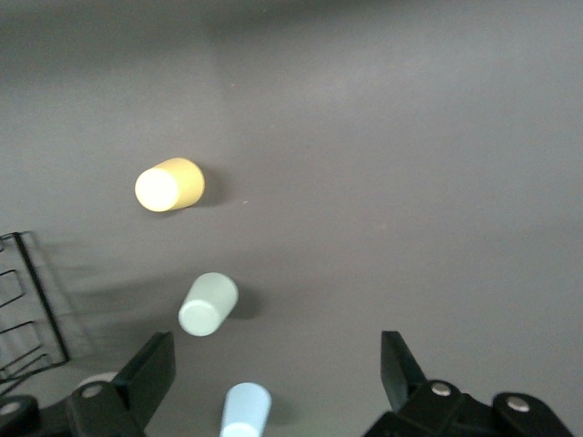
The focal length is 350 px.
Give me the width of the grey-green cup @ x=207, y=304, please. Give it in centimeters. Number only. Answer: 6.7
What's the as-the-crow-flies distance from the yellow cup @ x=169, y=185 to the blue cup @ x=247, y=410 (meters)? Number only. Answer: 0.369
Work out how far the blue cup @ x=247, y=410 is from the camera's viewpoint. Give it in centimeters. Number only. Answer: 55.2
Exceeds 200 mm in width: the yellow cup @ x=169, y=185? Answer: no
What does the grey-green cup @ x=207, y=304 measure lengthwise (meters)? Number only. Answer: 0.105
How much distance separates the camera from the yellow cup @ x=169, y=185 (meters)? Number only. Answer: 0.454
